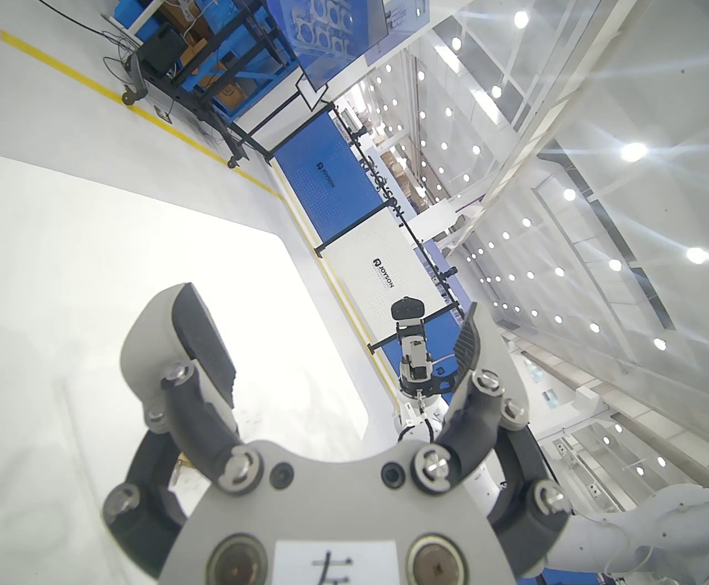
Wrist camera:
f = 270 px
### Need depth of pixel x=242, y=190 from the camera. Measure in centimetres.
About 261.6 cm from the camera.

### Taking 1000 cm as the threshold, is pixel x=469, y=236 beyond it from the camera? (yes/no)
No

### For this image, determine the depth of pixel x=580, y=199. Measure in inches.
181.0 in, roughly.

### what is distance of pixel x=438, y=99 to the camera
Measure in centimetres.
547.6 cm from the camera.

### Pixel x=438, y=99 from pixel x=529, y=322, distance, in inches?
They're about 243.8 in apart.

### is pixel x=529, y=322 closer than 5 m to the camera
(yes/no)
No

